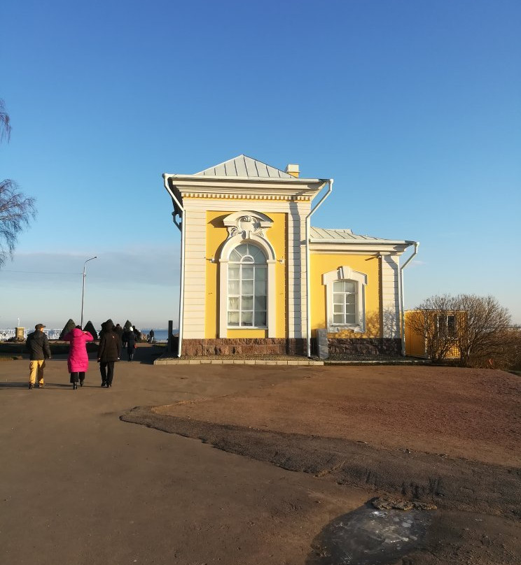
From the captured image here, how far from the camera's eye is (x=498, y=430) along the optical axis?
7.26m

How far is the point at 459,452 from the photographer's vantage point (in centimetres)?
592

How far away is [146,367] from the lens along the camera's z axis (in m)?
14.2

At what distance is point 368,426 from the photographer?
23.8 feet

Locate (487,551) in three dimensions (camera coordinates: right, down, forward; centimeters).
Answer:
(161, 191, 343)

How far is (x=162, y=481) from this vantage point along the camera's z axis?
4.77 m

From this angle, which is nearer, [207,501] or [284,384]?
[207,501]

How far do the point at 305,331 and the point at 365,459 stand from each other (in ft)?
36.7

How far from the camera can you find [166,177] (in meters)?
16.3

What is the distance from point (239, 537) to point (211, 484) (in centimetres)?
112

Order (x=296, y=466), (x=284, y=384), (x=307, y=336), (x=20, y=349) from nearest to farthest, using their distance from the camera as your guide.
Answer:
(x=296, y=466) < (x=284, y=384) < (x=307, y=336) < (x=20, y=349)

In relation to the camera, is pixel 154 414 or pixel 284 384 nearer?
pixel 154 414

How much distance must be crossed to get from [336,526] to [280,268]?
1327cm

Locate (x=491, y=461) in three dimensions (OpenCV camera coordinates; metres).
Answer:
(2.67, 2.07, 5.59)

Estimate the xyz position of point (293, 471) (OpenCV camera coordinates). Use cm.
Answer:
(34, 200, 512)

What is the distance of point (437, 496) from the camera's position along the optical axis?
4.43 metres

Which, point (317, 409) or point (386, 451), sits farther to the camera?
point (317, 409)

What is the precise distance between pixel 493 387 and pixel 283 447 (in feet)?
25.4

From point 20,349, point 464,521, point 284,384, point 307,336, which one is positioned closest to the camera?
point 464,521

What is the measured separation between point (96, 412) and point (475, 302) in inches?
538

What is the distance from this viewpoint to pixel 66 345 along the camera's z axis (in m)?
25.3

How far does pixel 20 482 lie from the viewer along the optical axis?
4762 mm

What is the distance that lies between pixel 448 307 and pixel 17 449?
600 inches
